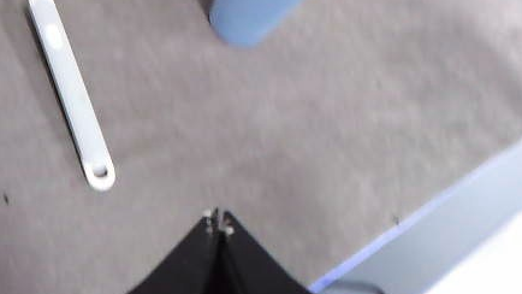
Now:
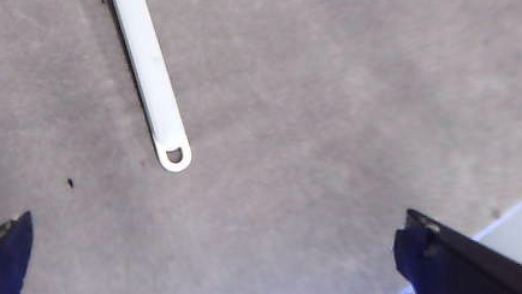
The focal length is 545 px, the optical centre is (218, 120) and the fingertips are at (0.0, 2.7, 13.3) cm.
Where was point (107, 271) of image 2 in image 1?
[39, 269]
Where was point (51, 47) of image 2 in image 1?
out of view
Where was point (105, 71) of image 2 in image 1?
[38, 110]
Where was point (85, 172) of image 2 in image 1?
[19, 190]
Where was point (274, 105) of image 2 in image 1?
[192, 135]
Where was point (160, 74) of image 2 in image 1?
[87, 110]
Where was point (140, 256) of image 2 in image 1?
[69, 256]
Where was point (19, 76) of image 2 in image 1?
out of view
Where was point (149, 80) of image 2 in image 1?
[77, 115]
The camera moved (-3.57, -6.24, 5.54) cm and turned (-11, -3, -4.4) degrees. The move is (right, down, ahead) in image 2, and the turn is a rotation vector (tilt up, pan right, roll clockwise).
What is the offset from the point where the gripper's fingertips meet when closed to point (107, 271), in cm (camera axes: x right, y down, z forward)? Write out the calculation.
Same point in image 1: (39, 269)
Lens distortion: small
With the camera's turn undone = (39, 269) rotated by (11, 3, 4.4) degrees = (69, 147)
Disparity in y = 147 - 271 = -124 px
Pixels from centre = 147 - 120 = 27 px
Depth = (focal length * move down - pixels from centre * move ahead) / disparity = (545 * (-6.24) - 27 * 5.54) / (-124) = (-3400.8 - 149.58) / (-124) = -3550.38 / (-124) = 28.6 cm
Right of the camera = (x - centre x) * depth / focal length = (107 - 218) * 28.6 / 545 = -5.8 cm
Down from the camera = (y - centre y) * depth / focal length = (271 - 120) * 28.6 / 545 = 7.9 cm
Offset = (right, down, depth) - fingertips = (-5.8, 7.9, 28.6) - (0.0, 2.7, 13.3) = (-5.8, 5.2, 15.3) cm
Is that point where the fingertips would close? no
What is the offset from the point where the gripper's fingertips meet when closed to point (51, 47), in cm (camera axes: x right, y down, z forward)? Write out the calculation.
Same point in image 1: out of view, so can't triangulate
Depth by eye ~ 33.0 cm
Right of the camera = (x - centre x) * depth / focal length = (51 - 218) * 33.0 / 545 = -10.1 cm
Down from the camera = (y - centre y) * depth / focal length = (47 - 120) * 33.0 / 545 = -4.4 cm
Offset = (right, down, depth) - fingertips = (-10.1, -4.4, 33.0) - (0.0, 2.7, 13.3) = (-10.1, -7.1, 19.7) cm
Is that point where the fingertips would close? no
